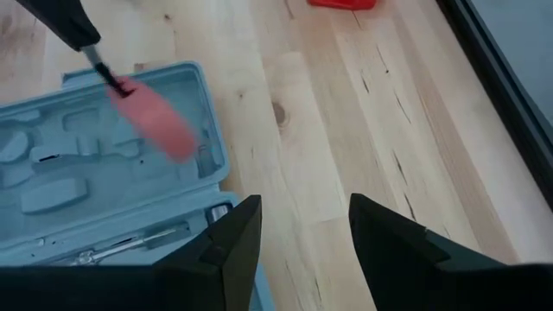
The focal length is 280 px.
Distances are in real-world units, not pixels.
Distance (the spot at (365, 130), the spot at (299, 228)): 11.5 cm
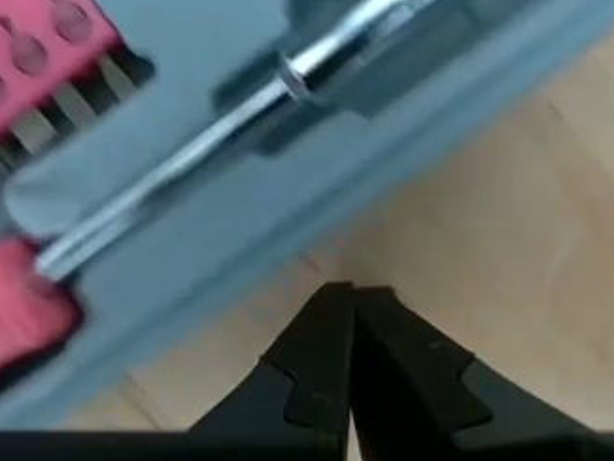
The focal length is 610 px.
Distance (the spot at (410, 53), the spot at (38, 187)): 6.0 cm
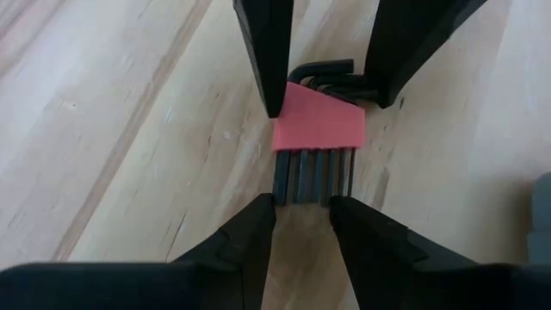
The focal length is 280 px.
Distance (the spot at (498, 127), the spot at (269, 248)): 9.7 cm
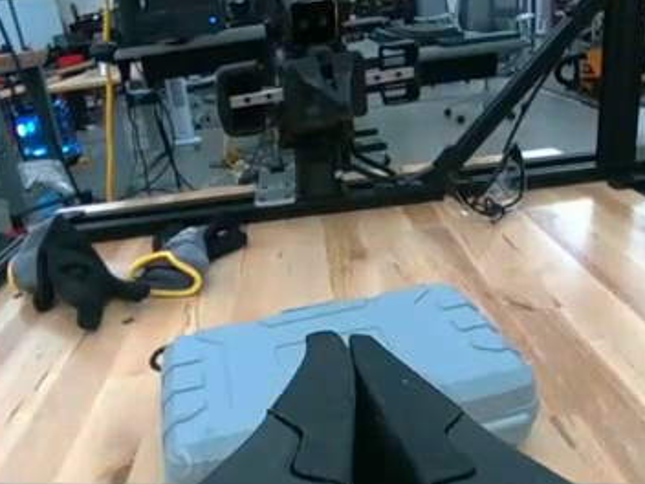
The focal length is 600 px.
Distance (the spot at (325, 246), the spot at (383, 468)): 52.6 cm
